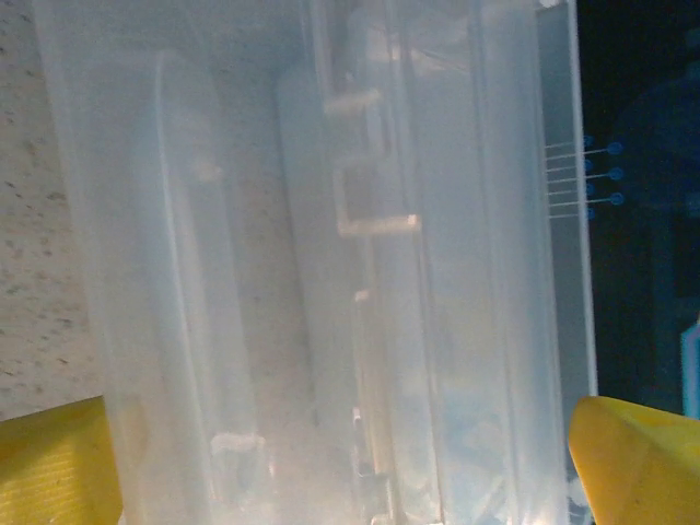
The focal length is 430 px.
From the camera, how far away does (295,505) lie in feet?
0.872

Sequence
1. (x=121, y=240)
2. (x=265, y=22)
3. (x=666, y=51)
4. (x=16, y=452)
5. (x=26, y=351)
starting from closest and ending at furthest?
(x=16, y=452), (x=26, y=351), (x=121, y=240), (x=265, y=22), (x=666, y=51)

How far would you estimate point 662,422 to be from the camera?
0.076m

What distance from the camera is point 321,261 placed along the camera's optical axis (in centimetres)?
28.9

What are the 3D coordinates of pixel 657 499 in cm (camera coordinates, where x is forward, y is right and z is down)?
(6.7, 4.9, 3.8)

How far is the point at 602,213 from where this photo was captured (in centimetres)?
63.3

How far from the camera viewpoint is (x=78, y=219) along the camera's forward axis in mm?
172

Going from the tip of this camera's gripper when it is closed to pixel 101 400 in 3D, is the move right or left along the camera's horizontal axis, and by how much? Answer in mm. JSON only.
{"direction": "left", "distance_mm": 52}

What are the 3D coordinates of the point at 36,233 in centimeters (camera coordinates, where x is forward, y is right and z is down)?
(16.0, -11.9, -1.1)

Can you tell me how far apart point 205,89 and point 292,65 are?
73 mm

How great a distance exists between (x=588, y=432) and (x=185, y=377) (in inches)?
7.08

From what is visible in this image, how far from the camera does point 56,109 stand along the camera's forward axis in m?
0.166

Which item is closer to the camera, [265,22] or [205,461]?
[205,461]

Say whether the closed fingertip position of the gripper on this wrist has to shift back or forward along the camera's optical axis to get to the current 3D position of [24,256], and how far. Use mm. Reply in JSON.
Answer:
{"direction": "forward", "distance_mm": 64}

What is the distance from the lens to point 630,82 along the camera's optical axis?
60.0 cm

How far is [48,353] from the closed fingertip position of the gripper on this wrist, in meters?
0.136

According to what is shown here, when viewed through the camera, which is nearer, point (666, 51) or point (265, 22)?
point (265, 22)

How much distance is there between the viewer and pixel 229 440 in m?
0.228

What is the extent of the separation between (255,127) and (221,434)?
6.74 inches

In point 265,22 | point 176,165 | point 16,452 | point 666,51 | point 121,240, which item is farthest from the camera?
point 666,51

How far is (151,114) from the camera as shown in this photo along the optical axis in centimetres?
19.7

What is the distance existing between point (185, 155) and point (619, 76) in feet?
2.135

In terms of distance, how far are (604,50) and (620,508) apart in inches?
28.36

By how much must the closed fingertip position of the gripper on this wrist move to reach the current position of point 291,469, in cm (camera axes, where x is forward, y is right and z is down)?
(17.1, -3.8, 9.5)

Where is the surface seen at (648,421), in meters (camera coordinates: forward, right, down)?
(0.077, 0.054, 0.029)

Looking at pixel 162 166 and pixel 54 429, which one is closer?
pixel 54 429

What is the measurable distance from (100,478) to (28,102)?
5.84 inches
